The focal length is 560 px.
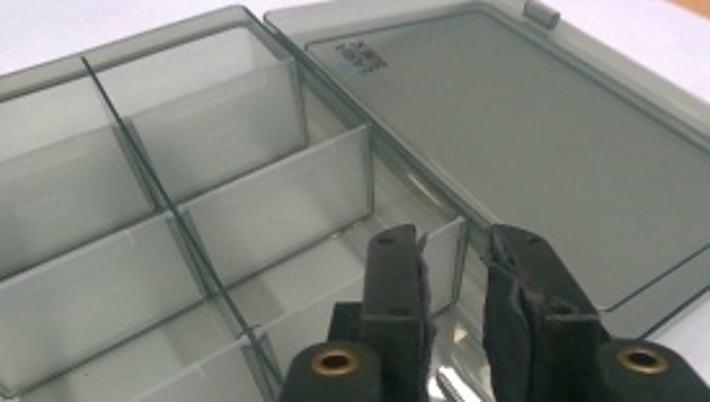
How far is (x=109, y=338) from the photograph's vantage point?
174 millimetres

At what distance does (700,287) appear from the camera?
0.17 m

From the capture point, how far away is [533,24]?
28.7 cm

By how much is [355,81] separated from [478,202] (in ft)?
0.31

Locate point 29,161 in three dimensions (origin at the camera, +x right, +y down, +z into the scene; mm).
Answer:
(-98, -12, 180)

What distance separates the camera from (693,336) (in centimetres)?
16.4

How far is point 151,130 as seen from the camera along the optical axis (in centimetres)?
19.5

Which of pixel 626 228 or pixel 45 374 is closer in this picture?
pixel 45 374

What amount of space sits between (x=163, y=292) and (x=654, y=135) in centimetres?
19.9

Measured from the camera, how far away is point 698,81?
9.95 inches

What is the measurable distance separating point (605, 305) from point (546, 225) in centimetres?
3.7

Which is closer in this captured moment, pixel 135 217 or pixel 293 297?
pixel 293 297

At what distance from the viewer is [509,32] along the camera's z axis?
285 mm

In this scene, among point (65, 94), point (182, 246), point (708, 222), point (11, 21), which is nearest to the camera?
point (182, 246)

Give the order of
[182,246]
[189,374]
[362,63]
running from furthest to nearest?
[362,63], [182,246], [189,374]

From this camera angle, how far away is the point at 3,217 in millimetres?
186

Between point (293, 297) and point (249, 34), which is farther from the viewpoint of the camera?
point (249, 34)

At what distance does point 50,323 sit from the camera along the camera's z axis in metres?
0.16

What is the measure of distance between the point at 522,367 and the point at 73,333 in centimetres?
13.7

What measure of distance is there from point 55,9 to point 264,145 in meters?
0.19

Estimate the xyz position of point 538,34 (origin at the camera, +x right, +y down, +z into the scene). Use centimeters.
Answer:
(9.3, -8.4, 28.2)

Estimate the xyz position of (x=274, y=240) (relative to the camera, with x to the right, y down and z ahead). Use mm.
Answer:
(-26, 13, 187)

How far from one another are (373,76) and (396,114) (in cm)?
3.2
